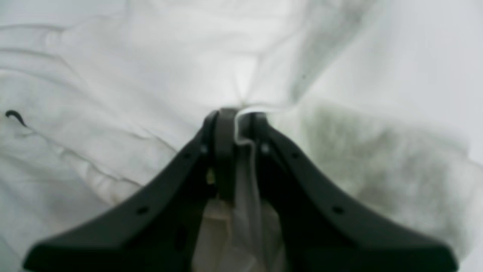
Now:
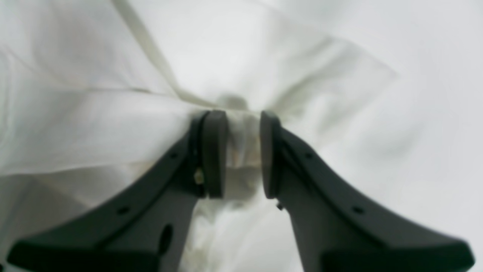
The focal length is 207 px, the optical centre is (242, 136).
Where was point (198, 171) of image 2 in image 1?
on the gripper
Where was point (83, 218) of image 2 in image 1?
on the gripper
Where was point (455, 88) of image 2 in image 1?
out of view
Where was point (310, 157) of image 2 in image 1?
on the gripper
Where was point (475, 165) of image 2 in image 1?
out of view
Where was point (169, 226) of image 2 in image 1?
on the gripper
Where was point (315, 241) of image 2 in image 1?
on the gripper
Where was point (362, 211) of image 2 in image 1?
on the gripper
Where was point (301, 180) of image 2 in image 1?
on the gripper
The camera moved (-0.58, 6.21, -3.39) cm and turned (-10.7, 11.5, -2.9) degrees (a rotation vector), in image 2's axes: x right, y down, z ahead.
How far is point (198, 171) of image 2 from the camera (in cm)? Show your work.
Same point in image 1: it moves with the camera, so can't triangulate
Estimated depth ≈ 9.3 cm
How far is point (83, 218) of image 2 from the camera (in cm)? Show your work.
Same point in image 1: it moves with the camera, so can't triangulate
Estimated depth ≈ 5.3 cm
